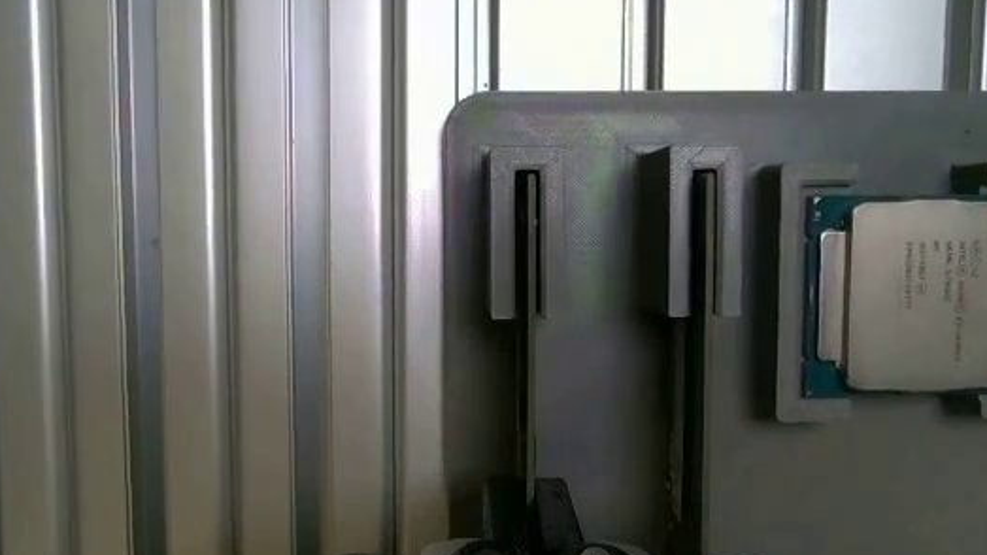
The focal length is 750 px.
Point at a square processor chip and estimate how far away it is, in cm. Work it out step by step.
Pixel: (921, 280)
Endpoints: (920, 199), (920, 391)
Size in pixels = 391 - 199 = 192 px
Real size: about 4.2 cm
Depth = focal length * real size / size in pixels = 750 * 4.2 / 192 = 16.4 cm
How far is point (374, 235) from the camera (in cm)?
17.8
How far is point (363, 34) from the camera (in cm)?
17.5
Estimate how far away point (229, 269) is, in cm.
17.9
